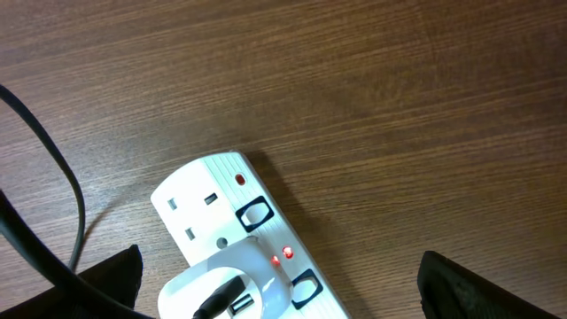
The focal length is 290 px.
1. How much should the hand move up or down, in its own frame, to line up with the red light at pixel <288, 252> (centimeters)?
down 5.4
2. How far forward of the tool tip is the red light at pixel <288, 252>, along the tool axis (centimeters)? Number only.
6.5
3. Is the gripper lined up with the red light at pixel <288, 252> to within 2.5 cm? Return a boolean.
false
